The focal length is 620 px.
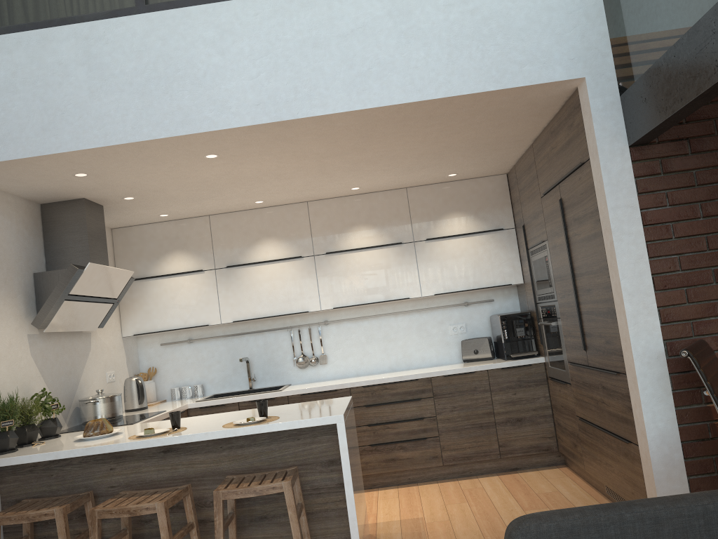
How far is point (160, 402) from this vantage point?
5405mm

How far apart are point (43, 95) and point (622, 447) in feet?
12.1

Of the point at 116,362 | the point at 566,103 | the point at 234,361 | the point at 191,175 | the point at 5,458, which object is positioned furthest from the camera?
the point at 234,361

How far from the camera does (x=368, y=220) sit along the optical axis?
5.32 metres

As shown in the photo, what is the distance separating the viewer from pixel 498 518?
3.81 meters

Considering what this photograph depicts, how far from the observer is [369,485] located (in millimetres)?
4908

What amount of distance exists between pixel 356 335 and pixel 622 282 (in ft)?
9.27

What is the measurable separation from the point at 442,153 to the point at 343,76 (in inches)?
50.6

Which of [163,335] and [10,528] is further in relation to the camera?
[163,335]

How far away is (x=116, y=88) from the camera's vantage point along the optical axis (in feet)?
10.9

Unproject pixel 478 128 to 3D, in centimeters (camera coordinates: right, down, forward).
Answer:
(75, -88, 388)

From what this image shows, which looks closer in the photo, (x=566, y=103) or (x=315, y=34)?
(x=315, y=34)

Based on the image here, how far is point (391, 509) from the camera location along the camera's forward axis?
4.29 m

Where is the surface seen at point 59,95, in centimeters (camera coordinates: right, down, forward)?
(-161, -94, 334)

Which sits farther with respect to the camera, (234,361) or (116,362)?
(234,361)

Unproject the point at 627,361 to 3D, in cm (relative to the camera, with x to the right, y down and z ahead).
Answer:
(137, 47, 317)

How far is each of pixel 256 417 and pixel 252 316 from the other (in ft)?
6.59

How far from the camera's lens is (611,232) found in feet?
10.4

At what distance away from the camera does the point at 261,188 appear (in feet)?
15.4

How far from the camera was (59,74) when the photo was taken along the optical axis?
335 centimetres

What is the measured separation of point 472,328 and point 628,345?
241 centimetres

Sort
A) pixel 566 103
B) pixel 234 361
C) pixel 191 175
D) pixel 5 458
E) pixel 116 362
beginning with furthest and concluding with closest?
1. pixel 234 361
2. pixel 116 362
3. pixel 191 175
4. pixel 566 103
5. pixel 5 458

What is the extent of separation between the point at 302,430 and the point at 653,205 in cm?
217
